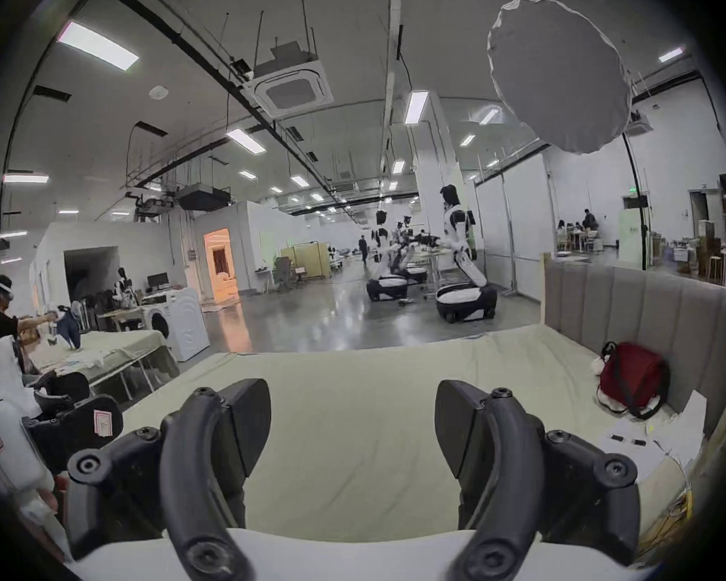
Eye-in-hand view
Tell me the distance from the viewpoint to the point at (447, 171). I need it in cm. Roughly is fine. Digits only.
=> 532
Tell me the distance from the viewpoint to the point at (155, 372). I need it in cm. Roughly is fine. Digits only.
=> 167
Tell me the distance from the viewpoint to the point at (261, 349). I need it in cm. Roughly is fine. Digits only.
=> 260
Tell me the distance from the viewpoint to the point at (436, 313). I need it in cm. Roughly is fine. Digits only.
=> 300
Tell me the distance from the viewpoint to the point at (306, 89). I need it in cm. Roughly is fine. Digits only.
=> 232
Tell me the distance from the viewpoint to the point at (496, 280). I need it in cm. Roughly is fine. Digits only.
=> 357
